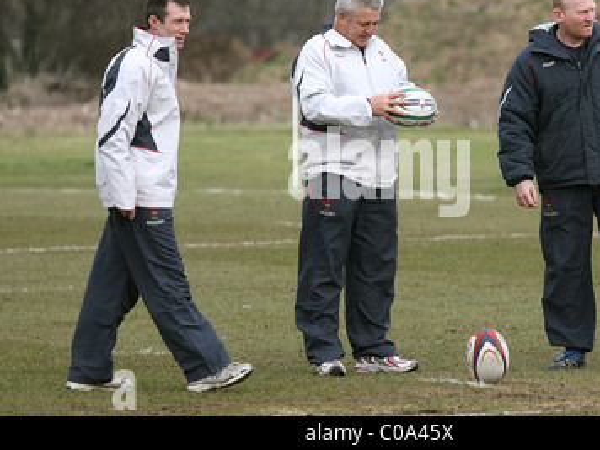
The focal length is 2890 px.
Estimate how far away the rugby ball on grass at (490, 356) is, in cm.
1626.6
